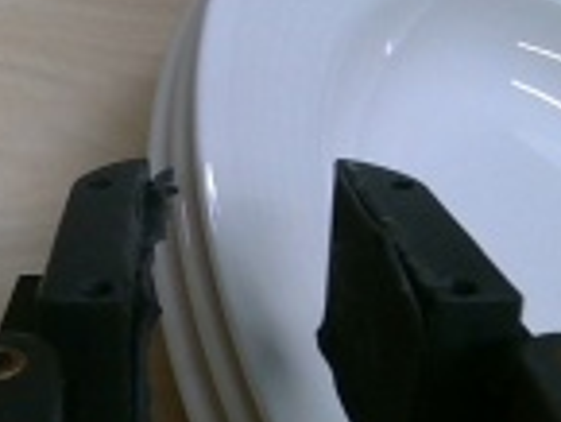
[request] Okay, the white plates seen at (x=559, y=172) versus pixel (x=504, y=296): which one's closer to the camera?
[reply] pixel (x=504, y=296)
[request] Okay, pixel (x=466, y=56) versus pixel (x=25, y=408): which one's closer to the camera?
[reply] pixel (x=25, y=408)
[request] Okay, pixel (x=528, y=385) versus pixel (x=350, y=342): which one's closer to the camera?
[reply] pixel (x=528, y=385)
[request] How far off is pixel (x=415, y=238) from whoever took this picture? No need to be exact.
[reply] 9 cm
